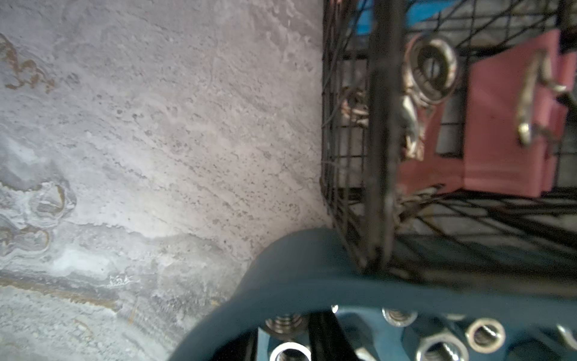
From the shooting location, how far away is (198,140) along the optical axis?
0.332ft

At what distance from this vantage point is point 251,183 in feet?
0.34

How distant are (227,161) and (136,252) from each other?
0.231 feet

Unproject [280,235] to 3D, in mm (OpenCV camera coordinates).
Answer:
(-1, 25, 105)

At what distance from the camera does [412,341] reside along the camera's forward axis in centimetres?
10.5

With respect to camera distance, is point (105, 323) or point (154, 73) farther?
point (105, 323)

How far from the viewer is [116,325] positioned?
119 mm

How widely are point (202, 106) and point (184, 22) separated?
3.6 cm

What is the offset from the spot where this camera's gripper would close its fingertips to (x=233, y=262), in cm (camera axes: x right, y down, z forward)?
(-2.7, -1.1, 1.4)

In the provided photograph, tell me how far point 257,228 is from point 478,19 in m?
0.13

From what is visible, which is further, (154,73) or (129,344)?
(129,344)

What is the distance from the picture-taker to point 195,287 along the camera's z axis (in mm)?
112

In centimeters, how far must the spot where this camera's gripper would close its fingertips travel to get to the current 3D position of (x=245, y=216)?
4.2

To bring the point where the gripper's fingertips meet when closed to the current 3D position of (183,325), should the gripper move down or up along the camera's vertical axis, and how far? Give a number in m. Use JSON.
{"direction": "down", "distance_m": 0.025}

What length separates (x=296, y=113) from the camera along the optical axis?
0.318 feet

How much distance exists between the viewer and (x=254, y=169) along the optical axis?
4.00 inches

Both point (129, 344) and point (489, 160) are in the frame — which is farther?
point (129, 344)

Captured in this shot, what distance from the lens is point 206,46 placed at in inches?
3.74

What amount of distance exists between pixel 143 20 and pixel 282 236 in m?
0.12

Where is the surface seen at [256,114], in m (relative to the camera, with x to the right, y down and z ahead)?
(-0.013, -0.032, 0.098)

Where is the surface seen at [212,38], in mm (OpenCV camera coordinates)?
(-33, -64, 94)

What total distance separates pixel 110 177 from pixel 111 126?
25 millimetres

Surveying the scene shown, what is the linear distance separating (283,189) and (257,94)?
0.04 m

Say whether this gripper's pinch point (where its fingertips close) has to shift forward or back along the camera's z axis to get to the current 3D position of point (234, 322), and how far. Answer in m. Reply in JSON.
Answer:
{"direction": "back", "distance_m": 0.042}

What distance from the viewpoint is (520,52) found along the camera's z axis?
7.0cm
